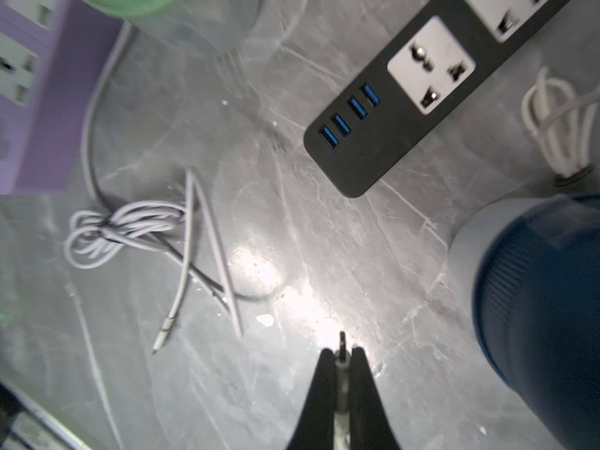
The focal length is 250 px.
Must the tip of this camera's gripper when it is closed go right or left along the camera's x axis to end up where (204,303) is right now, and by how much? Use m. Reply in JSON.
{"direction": "left", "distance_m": 0.088}

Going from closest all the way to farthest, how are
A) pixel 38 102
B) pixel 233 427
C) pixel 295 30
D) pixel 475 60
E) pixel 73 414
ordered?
1. pixel 475 60
2. pixel 295 30
3. pixel 38 102
4. pixel 233 427
5. pixel 73 414

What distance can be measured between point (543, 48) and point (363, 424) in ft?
0.684

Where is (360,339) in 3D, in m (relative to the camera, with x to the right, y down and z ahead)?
(0.046, 0.079, 0.183)

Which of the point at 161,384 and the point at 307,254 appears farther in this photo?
the point at 161,384

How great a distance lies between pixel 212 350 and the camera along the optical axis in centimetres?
21.6

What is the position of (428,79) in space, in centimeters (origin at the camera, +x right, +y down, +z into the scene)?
(6.9, -7.3, 12.6)

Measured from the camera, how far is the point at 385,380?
18.2 centimetres

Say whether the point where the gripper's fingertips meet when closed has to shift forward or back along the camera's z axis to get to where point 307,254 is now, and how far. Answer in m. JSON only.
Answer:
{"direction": "forward", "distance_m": 0.091}

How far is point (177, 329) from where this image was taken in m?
0.222

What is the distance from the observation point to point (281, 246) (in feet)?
0.624

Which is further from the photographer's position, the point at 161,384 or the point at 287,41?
the point at 161,384

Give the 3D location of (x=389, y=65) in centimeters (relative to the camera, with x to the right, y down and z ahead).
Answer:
(4.9, -8.1, 12.9)

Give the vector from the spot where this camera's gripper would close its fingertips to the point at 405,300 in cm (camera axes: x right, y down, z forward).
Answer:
(6.1, 0.1, 7.6)

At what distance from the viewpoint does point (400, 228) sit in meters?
0.166

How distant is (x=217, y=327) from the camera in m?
0.212

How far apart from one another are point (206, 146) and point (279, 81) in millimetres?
69

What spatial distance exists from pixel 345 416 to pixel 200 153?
0.181 m

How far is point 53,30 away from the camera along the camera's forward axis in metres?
0.179

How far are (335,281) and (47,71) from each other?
0.229 meters

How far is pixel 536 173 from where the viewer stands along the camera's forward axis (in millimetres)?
140

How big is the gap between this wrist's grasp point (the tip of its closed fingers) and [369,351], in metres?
0.103

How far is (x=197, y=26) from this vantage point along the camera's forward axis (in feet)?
0.500

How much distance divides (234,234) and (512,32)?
0.669 feet

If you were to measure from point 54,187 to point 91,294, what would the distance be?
0.277 feet

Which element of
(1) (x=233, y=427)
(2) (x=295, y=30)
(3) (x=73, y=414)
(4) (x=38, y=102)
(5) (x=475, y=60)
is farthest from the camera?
(3) (x=73, y=414)

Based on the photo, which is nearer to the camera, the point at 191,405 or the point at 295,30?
the point at 295,30
